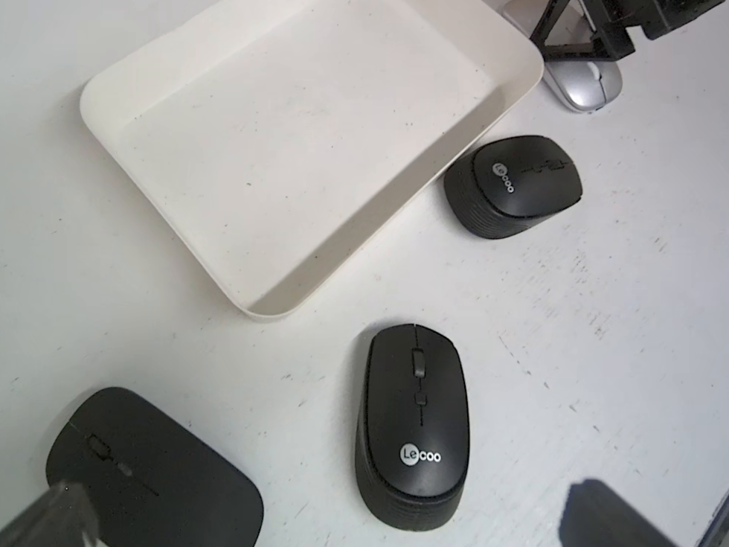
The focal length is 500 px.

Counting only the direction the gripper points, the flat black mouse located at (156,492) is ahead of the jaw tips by four inches.
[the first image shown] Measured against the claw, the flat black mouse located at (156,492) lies left.
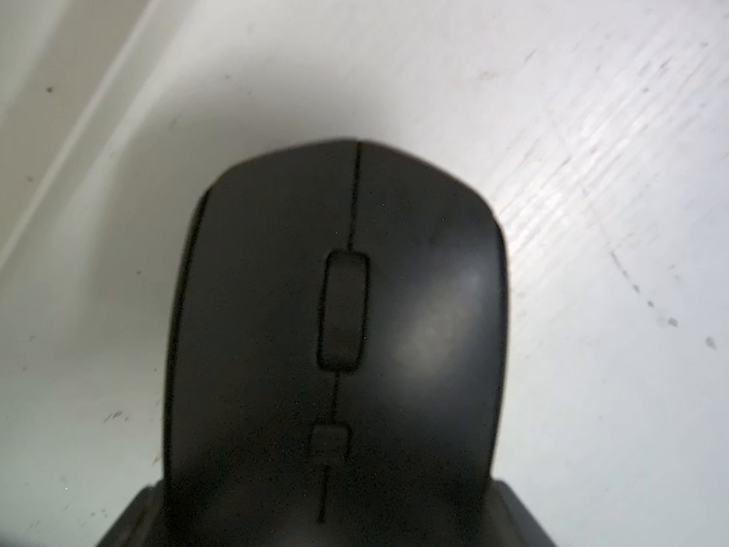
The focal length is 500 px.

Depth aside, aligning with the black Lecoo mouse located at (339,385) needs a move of zero inches right and one inch up.
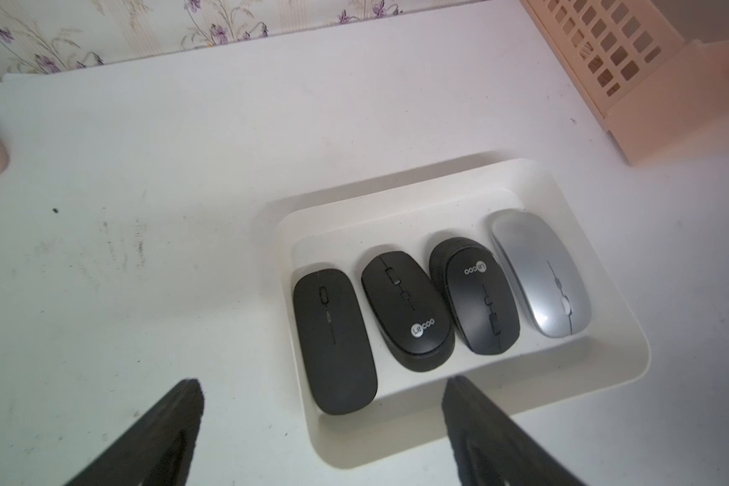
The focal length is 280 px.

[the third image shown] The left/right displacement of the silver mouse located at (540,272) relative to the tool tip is eight inches right.
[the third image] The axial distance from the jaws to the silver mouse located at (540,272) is six inches.
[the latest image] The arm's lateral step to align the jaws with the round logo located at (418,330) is three inches right.
